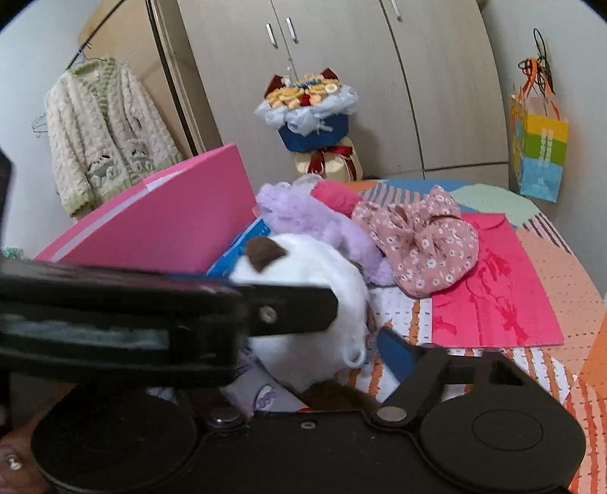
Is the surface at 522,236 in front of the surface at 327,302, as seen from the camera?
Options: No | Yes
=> No
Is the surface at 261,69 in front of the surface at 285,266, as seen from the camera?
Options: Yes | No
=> No
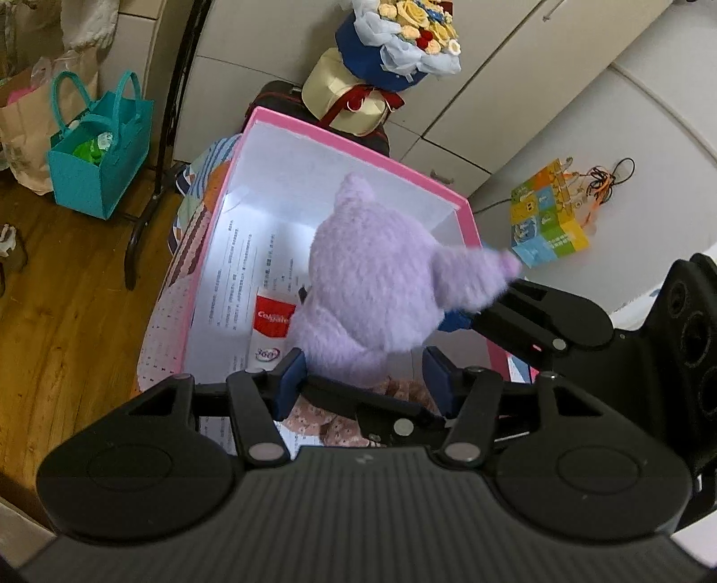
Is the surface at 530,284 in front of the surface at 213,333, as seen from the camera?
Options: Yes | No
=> Yes
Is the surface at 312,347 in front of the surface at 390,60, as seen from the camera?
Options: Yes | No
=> Yes
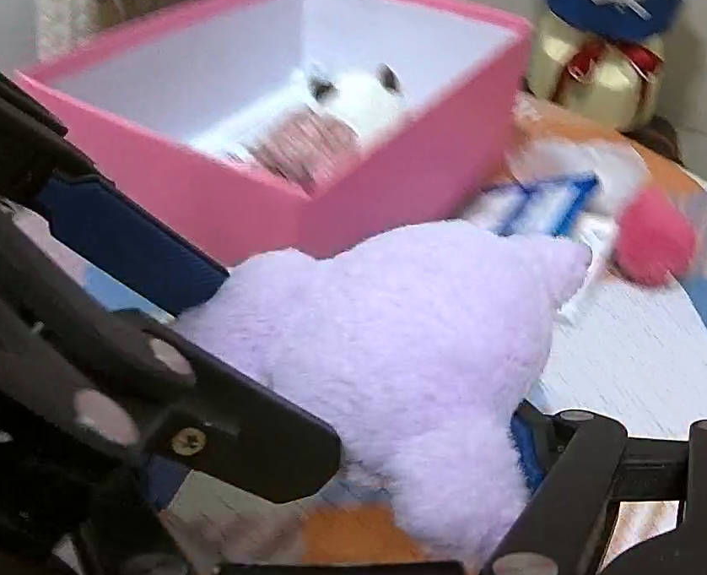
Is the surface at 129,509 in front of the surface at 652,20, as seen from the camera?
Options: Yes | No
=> Yes
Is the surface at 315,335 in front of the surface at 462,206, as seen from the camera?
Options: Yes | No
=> Yes
